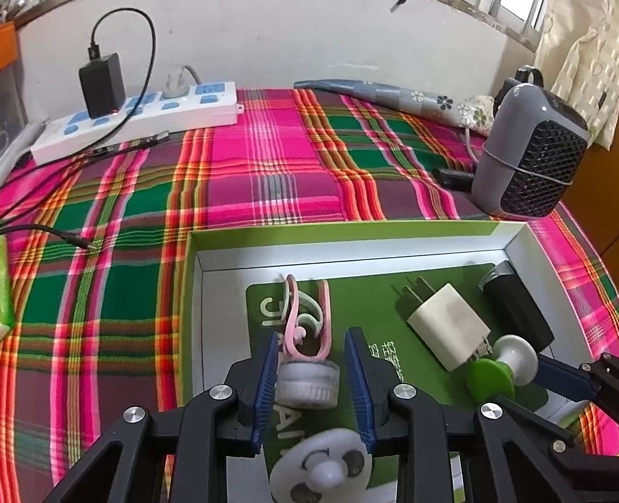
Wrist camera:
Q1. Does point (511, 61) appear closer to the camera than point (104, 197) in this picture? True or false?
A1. false

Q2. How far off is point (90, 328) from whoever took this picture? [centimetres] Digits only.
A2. 12.9

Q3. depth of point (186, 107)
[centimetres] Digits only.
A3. 24.9

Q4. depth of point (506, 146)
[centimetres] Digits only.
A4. 18.3

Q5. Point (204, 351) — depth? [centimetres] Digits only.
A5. 13.3

